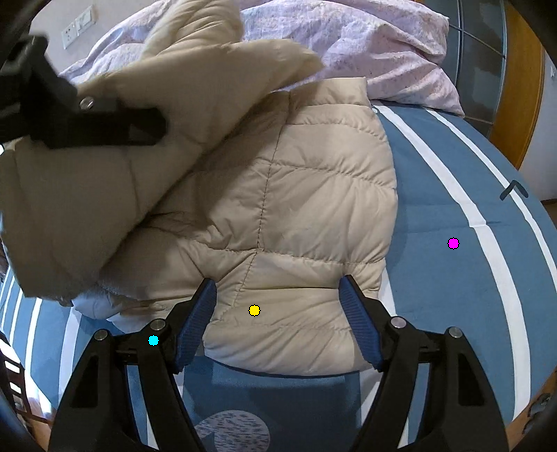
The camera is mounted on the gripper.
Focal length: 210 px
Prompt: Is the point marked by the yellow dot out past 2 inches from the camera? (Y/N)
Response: Y.

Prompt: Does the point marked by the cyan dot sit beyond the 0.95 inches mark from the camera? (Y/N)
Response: Y.

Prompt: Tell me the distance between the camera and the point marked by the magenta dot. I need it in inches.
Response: Around 5.1 inches.

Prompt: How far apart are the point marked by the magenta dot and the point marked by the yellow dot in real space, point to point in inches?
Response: Around 6.2 inches.

